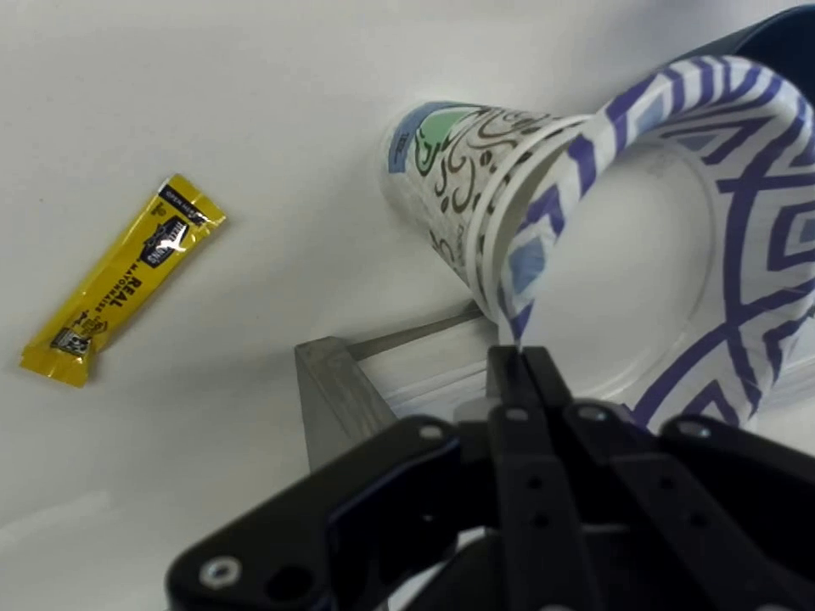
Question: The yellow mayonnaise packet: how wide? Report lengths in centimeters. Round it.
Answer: Maybe 3 cm.

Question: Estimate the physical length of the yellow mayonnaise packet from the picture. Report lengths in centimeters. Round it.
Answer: Maybe 11 cm.

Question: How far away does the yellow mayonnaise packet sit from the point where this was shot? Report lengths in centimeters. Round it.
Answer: Roughly 28 cm.

